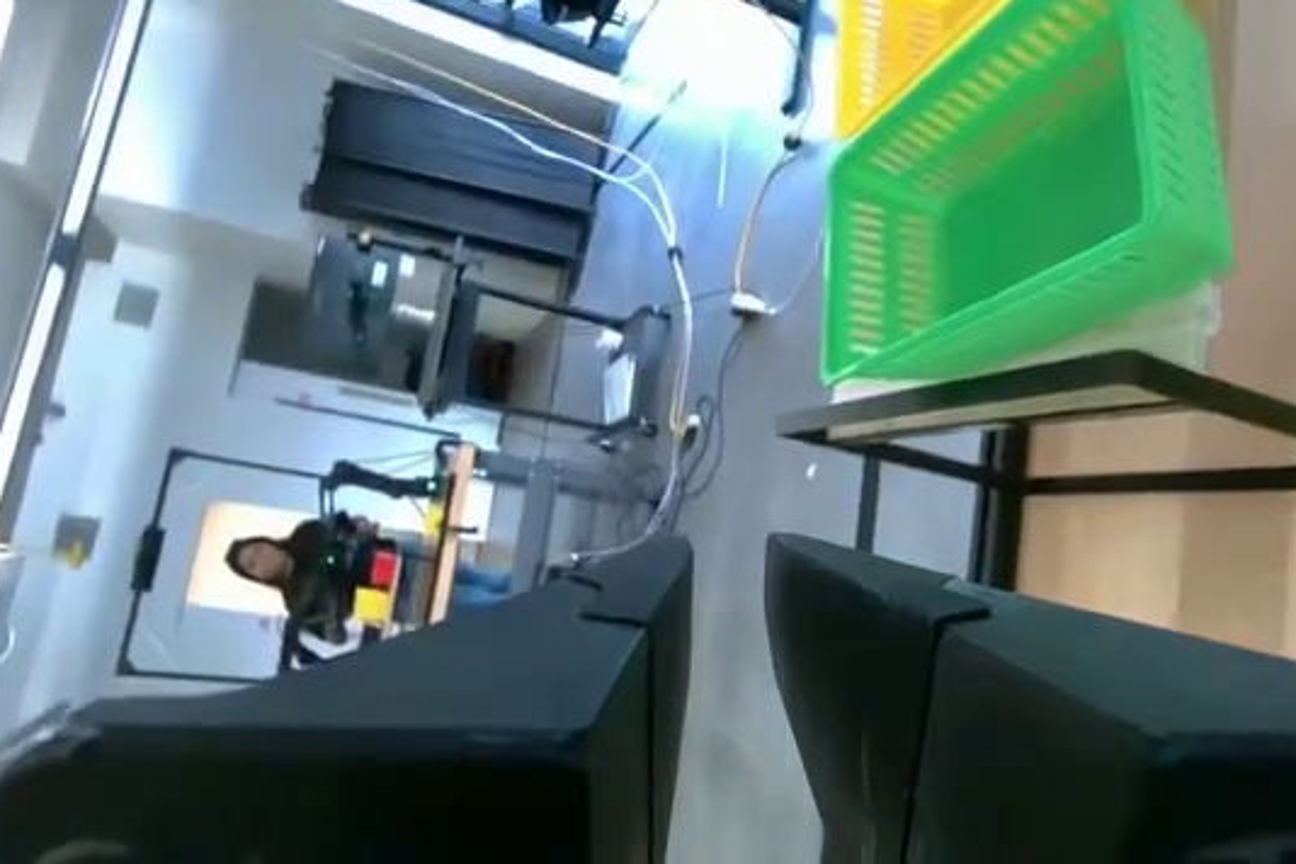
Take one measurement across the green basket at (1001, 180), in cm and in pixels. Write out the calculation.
Physical span ≈ 15.8 cm
Opposite edges: (828, 204), (1216, 155)
Span in the image = √((1216 − 828)² + (204 − 155)²) = 391 px
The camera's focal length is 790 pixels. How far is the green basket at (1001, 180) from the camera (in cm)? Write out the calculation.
Distance from the camera = focal length × physical span / span in the image = 790 × 15.8 / 391 = 31.9 cm
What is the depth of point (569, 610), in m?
0.07
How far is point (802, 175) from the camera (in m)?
2.23
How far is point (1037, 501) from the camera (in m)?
0.48
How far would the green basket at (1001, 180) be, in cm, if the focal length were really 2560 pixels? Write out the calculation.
Distance from the camera = focal length × physical span / span in the image = 2560 × 15.8 / 391 = 103.4 cm
